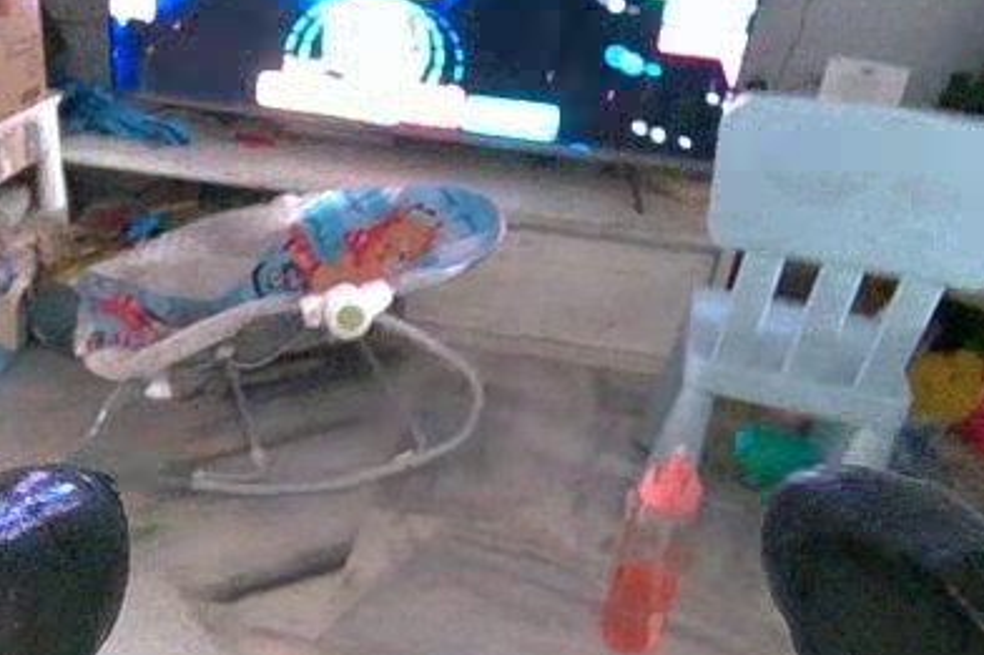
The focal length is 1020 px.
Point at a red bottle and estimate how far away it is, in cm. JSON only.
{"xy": [663, 508], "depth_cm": 113.5}
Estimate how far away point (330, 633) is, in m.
1.238
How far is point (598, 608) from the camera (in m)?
1.314
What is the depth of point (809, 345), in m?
1.305
